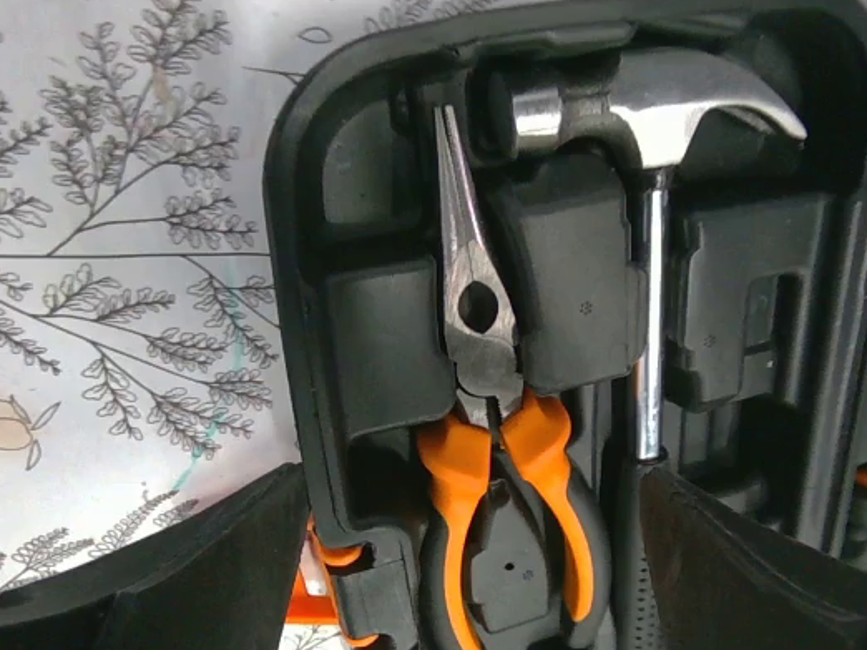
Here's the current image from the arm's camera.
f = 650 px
Do you need to move left to be aligned with the hammer at pixel (641, 105)? Answer in JSON.
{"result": false}
How much do the fingers need to go left or right to get in line with the case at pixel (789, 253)? (Unit: centimetres) Answer in JSON. Use signs: + is right.
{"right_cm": 8.1}
How far must the jaws travel forward to reach the level of the pliers? (Unit: centimetres) Answer in JSON.
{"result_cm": 2.1}
how far left-right is the pliers relative to the hand
(Unit: centimetres) Answer in JSON. Positive means right.
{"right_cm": 0.5}
How far away along the pointing direction is the case from the gripper fingertips? (Unit: centimetres) Answer in JSON.
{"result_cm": 5.3}
